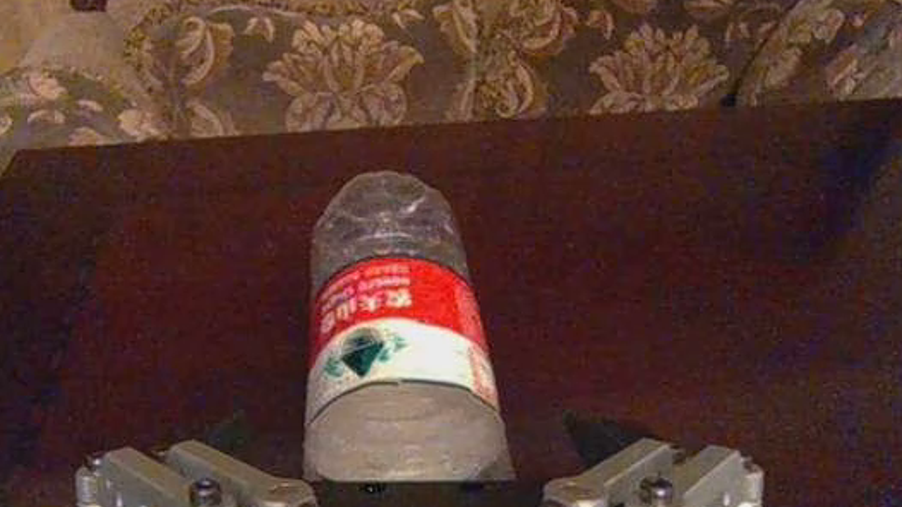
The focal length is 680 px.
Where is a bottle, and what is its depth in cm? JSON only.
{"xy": [402, 405], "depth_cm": 21.1}
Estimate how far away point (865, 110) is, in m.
0.491
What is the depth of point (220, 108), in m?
1.305
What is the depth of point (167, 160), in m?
0.444
